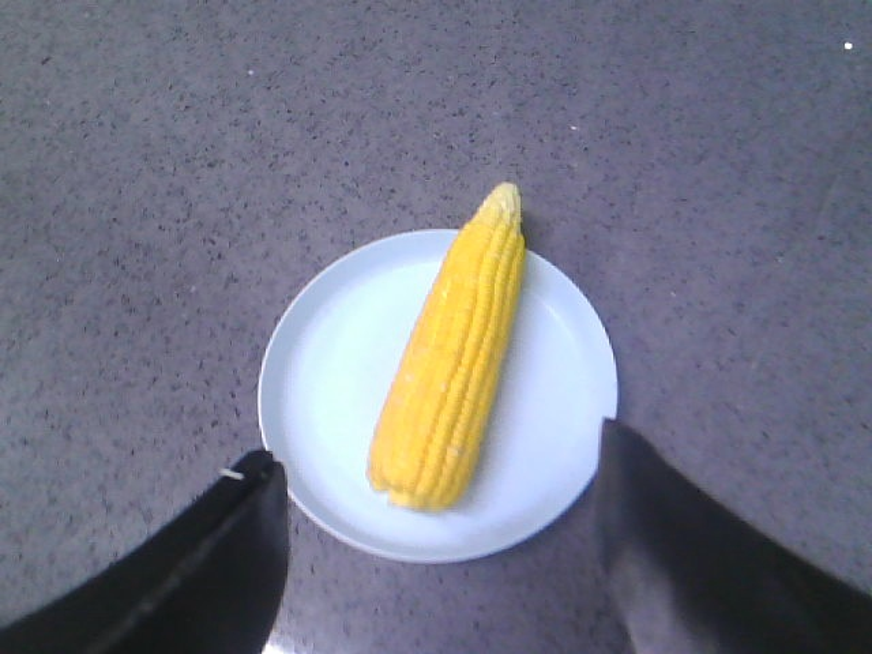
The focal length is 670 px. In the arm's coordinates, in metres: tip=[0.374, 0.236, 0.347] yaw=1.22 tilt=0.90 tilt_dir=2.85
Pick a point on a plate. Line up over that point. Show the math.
Plate: pixel (331, 360)
Where the gripper would land: (488, 634)
Offset right in the image ≈ -0.077 m
Offset up in the image ≈ 0.136 m
Image right, in the arm's axes = (cos(yaw), sin(yaw)) = (cos(1.22), sin(1.22)) = (0.344, 0.939)
Image up, in the arm's axes = (-sin(yaw), cos(yaw)) = (-0.939, 0.344)
Move = offset right × image right + offset up × image up = -0.077 × (0.344, 0.939) + 0.136 × (-0.939, 0.344) = (-0.154, -0.026) m
New position = tip + move = (0.374, 0.236) + (-0.154, -0.026) = (0.220, 0.210) m
Distance to move = √((-0.154)² + (-0.026)²) = 0.156 m
Lined up already (within 0.02 m)? 0.156 ≥ 0.02, so no
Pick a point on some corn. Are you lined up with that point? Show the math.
Corn: pixel (431, 425)
Where the gripper would land: (488, 634)
Offset right in the image ≈ -0.018 m
Offset up in the image ≈ 0.080 m
Image right, in the arm's axes = (cos(yaw), sin(yaw)) = (cos(1.22), sin(1.22)) = (0.344, 0.939)
Image up, in the arm's axes = (-sin(yaw), cos(yaw)) = (-0.939, 0.344)
Move = offset right × image right + offset up × image up = -0.018 × (0.344, 0.939) + 0.080 × (-0.939, 0.344) = (-0.081, 0.011) m
New position = tip + move = (0.374, 0.236) + (-0.081, 0.011) = (0.293, 0.247) m
Distance to move = √((-0.081)² + 0.011²) = 0.082 m
Lined up (within 0.02 m)? 0.082 ≥ 0.02, so no
